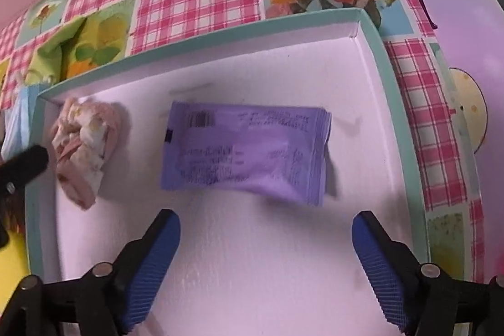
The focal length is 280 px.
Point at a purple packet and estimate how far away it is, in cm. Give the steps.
Position in the image: (270, 151)
Opposite edges: (164, 143), (324, 157)
Size in pixels = √((324 − 164)² + (157 − 143)²) = 161 px
Real size ≈ 10.1 cm
Depth = focal length × real size ÷ size in pixels = 280 × 10.1 ÷ 161 = 17.6 cm
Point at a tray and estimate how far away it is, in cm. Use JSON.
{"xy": [264, 301], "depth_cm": 15.5}
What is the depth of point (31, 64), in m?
0.219
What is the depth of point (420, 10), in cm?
18.8
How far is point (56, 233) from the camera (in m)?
0.193
